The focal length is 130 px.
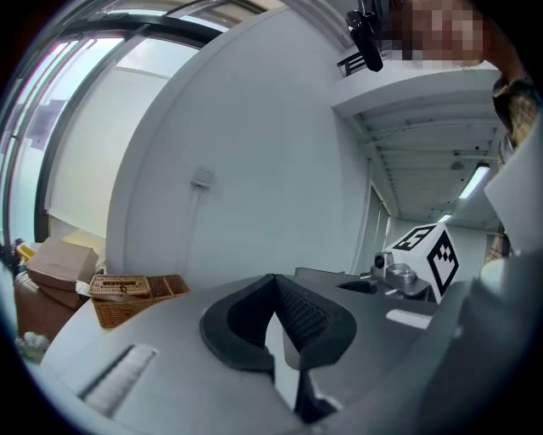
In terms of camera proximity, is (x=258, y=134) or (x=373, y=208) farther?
(x=373, y=208)

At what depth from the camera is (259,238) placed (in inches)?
28.12

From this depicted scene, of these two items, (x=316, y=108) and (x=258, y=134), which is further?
(x=316, y=108)

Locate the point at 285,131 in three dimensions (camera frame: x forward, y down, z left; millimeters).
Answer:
(740, -547, -82)

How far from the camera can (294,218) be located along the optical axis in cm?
84.9

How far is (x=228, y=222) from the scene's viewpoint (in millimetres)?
615

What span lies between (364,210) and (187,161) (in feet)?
6.54

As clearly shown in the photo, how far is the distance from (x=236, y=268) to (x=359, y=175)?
1.69m

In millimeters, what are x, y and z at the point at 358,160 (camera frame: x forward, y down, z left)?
(1377, -706, -1091)

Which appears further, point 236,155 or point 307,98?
point 307,98

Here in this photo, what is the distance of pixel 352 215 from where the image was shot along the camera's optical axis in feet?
4.45

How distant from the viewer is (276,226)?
2.530 feet

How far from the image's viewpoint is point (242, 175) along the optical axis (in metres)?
0.63

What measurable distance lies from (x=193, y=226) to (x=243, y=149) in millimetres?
457

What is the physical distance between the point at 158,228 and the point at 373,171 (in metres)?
2.76

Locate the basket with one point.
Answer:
[128, 293]

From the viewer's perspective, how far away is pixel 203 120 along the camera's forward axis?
1.588 ft

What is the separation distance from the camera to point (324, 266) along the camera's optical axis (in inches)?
44.38
